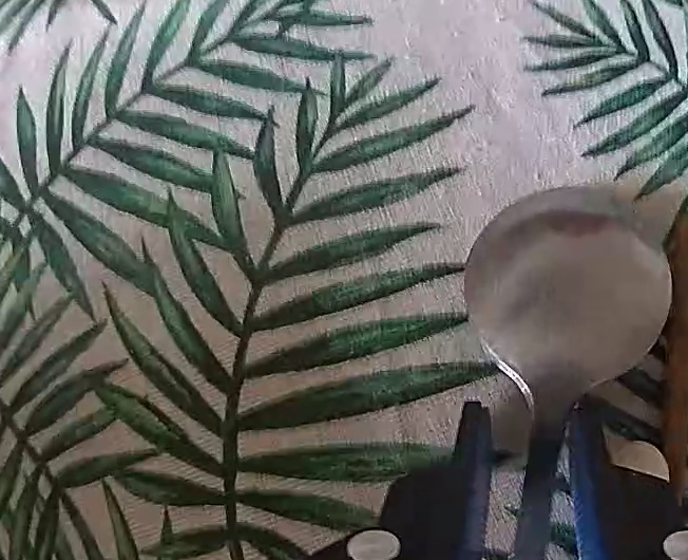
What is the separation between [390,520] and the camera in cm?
8.4

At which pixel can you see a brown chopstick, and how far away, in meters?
(679, 369), 0.123 meters

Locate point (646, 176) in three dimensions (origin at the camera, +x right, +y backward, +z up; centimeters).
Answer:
(7.1, -14.1, 2.5)

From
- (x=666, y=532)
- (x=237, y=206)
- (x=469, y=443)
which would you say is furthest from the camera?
(x=237, y=206)

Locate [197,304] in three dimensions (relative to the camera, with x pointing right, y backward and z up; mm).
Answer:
(-34, -147, -6)

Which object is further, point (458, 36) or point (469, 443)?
point (458, 36)

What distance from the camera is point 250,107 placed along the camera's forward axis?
163 mm

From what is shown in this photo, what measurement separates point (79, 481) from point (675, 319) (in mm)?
140

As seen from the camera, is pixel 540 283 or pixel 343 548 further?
pixel 540 283

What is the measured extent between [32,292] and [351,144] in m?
0.09

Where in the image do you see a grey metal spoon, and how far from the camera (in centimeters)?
[570, 281], 13.0 centimeters

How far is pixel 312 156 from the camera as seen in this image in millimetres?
154

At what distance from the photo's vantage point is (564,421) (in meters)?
0.12

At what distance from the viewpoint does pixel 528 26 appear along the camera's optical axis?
0.16 metres

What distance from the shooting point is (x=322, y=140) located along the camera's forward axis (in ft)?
0.51

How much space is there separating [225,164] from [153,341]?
0.150ft

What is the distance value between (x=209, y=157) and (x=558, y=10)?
0.10 m

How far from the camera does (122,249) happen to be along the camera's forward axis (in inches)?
6.06

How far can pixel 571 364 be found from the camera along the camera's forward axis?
0.12 metres
